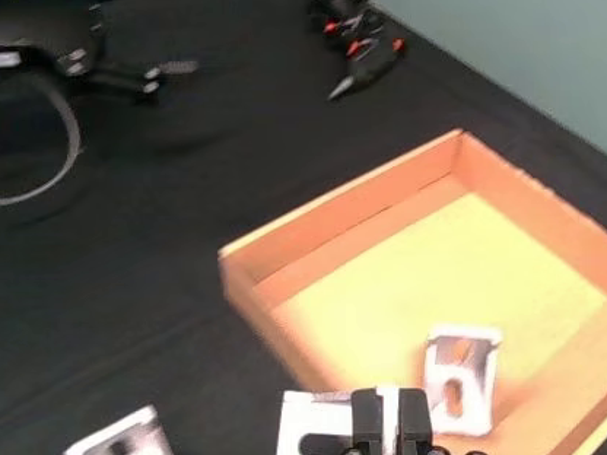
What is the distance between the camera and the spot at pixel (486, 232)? Estimated at 16 in.
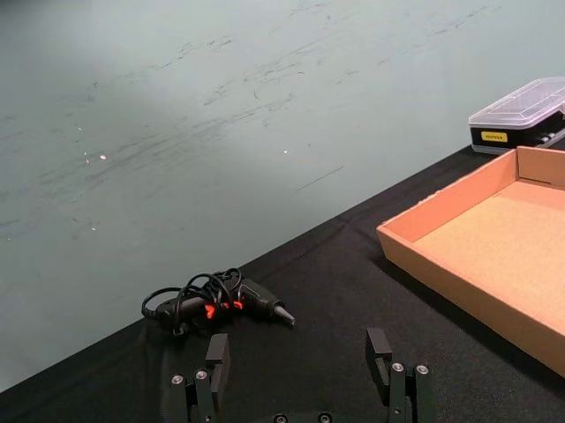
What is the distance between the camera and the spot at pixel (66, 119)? Estimated at 23 in.
